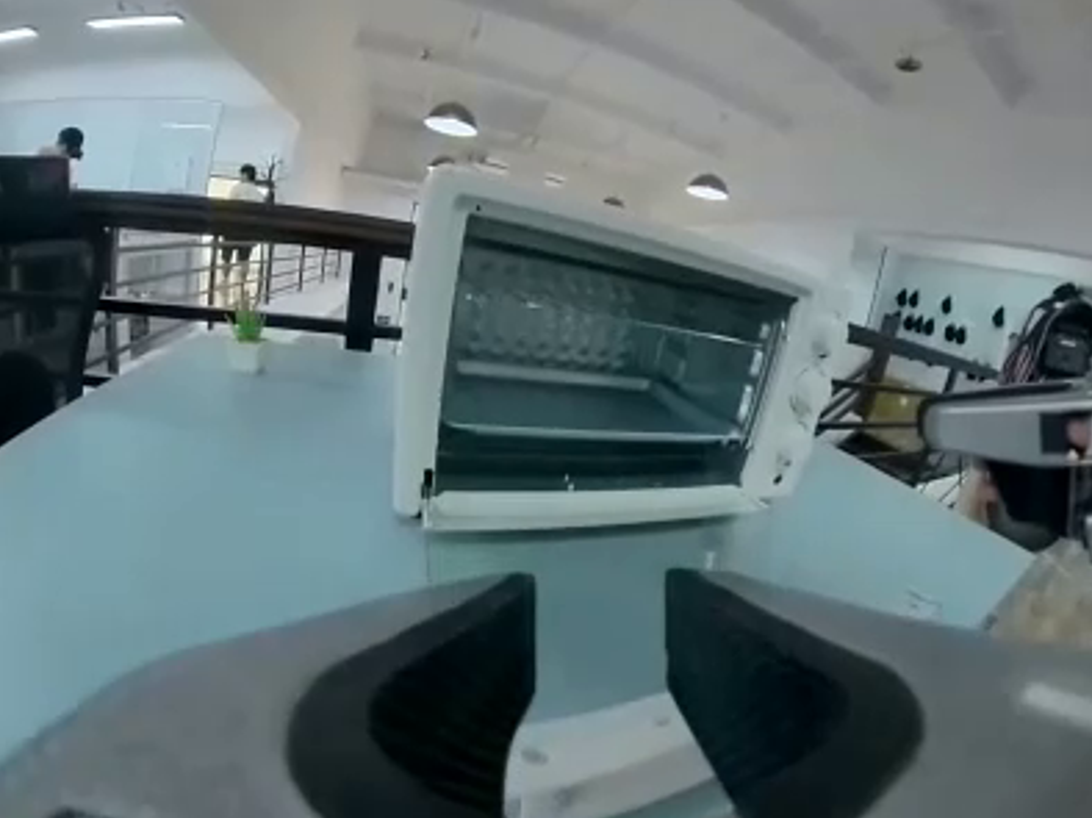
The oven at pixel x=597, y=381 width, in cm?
approximately 24.6 cm
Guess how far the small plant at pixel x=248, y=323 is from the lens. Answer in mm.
approximately 494 mm
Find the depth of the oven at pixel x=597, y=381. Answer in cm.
approximately 57.2 cm
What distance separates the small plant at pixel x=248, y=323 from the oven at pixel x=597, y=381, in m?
approximately 0.518 m
